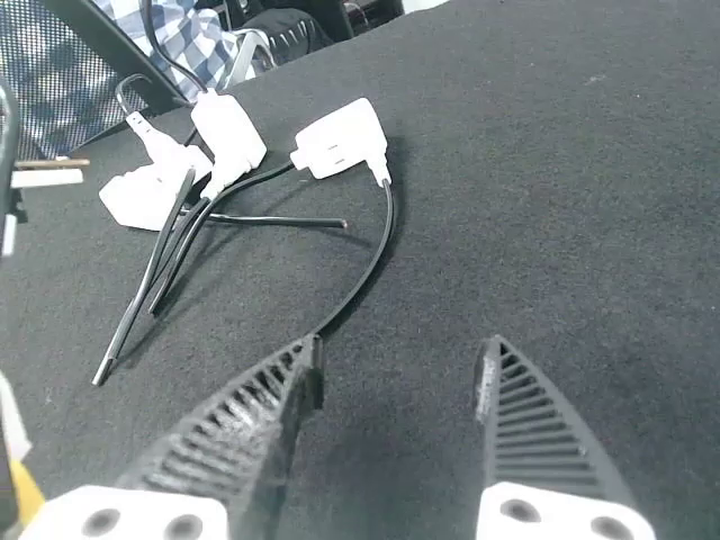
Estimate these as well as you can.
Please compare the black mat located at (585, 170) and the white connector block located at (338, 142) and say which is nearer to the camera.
the black mat
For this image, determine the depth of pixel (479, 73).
30.8 centimeters
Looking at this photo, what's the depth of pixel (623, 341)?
19.0 centimeters
